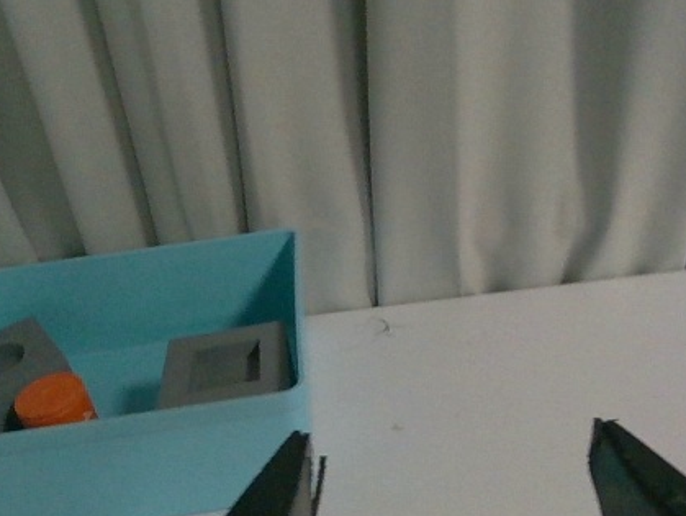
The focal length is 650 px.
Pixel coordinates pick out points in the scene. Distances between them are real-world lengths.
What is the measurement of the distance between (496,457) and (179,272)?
0.330 m

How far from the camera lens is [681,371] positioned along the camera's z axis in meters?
0.540

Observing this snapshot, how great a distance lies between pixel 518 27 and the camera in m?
0.531

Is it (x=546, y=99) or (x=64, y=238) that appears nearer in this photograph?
(x=546, y=99)

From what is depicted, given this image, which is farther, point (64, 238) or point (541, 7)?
point (64, 238)

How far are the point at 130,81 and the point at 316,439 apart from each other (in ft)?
1.059

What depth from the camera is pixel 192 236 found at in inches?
24.20

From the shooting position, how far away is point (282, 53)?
526mm

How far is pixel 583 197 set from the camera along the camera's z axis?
62.9 centimetres

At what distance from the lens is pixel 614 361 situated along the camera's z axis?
1.837 ft

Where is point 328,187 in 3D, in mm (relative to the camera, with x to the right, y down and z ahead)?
(-13, -63, 598)

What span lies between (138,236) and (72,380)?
0.595ft

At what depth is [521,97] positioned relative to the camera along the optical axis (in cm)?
56.2

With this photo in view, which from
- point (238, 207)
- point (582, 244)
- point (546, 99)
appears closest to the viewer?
point (546, 99)

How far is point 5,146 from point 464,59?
0.398 metres

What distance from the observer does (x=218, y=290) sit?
628 mm

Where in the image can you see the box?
(61, 467)

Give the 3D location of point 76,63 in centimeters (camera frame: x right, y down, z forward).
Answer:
(-20.9, -15.3, 52.8)
